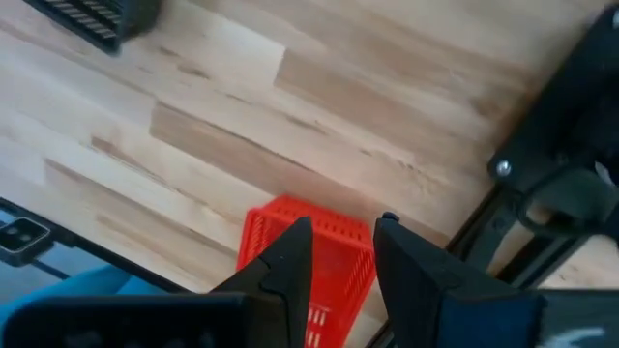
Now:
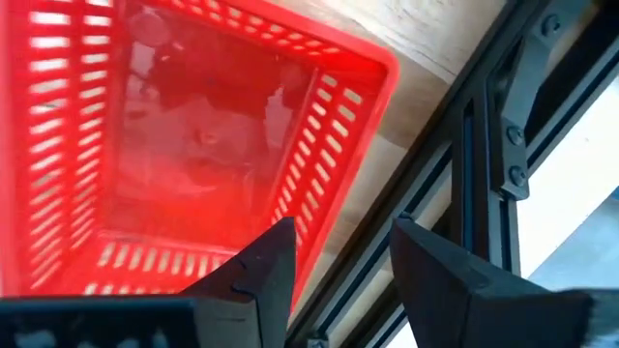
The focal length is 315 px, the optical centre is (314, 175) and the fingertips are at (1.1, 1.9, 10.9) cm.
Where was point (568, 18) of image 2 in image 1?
[510, 221]
